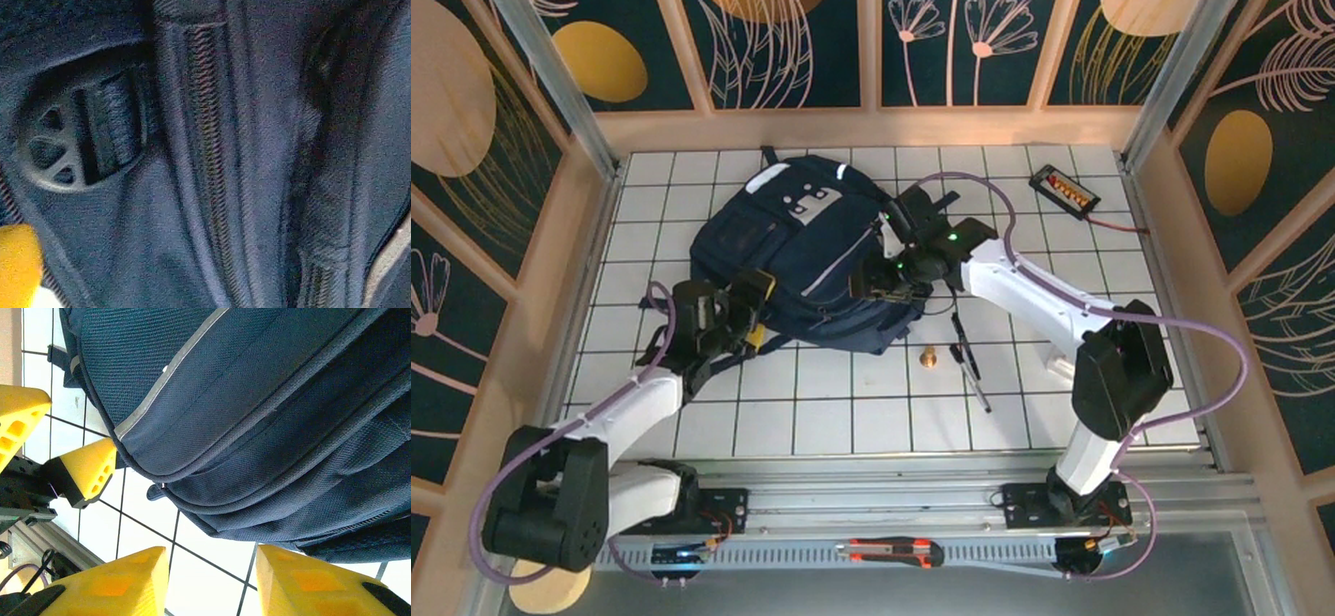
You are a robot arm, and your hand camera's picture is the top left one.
What lateral correction lines the TCP up with the black strap buckle seen at column 68, row 134?
1.6 inches to the left

End effector frame, image vertical: up or down toward the black strap buckle seen at column 68, row 134?
up

